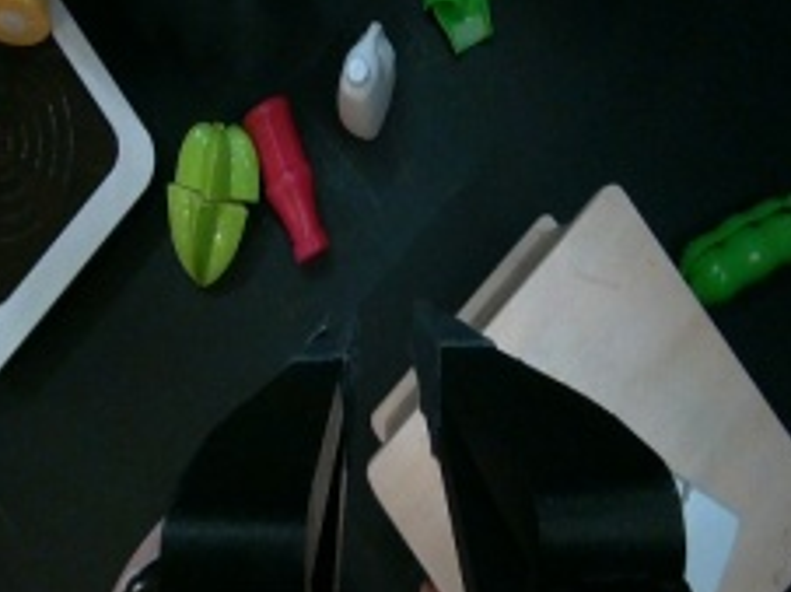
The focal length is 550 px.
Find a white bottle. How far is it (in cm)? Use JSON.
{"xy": [365, 78], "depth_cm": 29.3}
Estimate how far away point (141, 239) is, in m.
0.362
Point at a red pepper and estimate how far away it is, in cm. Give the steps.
Position in the image: (288, 176)
Edges: (263, 186), (314, 172)
Apparent size = √((314 - 263)² + (186 - 172)²) = 53 px
Real size ≈ 3.2 cm
Distance from the camera = focal length · real size / apparent size = 550 · 3.2 / 53 = 33.2 cm
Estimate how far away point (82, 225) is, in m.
0.330
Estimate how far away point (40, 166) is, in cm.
33.3
